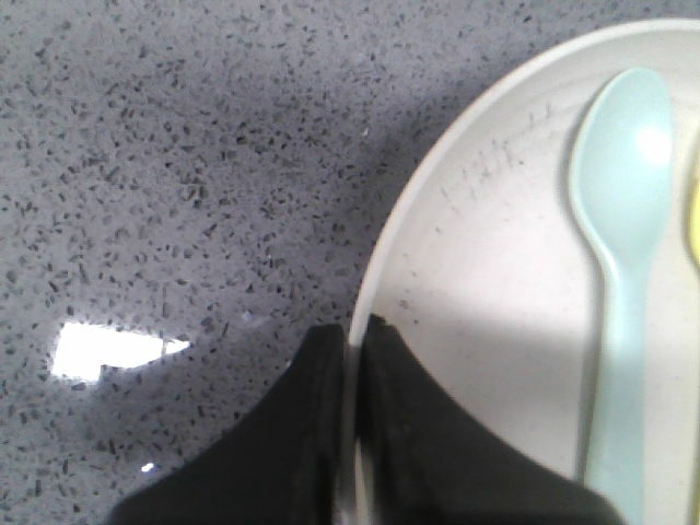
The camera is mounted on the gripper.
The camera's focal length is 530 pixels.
How far is pixel (487, 451) away from pixel (138, 163) (centimetres)? Use a full sentence.

The distance separating pixel (487, 451) and pixel (138, 163) is roughly 11.9 cm.

Which is nearer to us in this shot, pixel (133, 164) or pixel (487, 451)? Use a full sentence.

Measured from the camera, the closer of pixel (133, 164) and pixel (487, 451) is pixel (487, 451).

Check whether the distance from the camera to pixel (672, 465) is below 10 cm.

No.

What distance separates pixel (138, 163) from the camera (centimetres)? Use a full sentence.

The distance from the camera to pixel (138, 163) is 14.8 cm.

